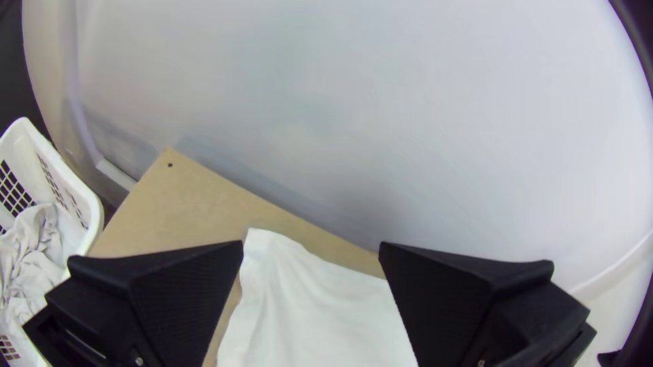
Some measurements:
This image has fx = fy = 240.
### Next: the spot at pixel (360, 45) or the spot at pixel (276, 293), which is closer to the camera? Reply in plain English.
The spot at pixel (360, 45), by the look of it.

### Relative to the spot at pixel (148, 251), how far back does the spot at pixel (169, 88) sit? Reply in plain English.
By about 0.064m.

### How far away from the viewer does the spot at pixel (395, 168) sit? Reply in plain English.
Looks like 0.300m.

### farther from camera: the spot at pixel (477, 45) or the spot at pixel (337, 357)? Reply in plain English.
It's the spot at pixel (337, 357).

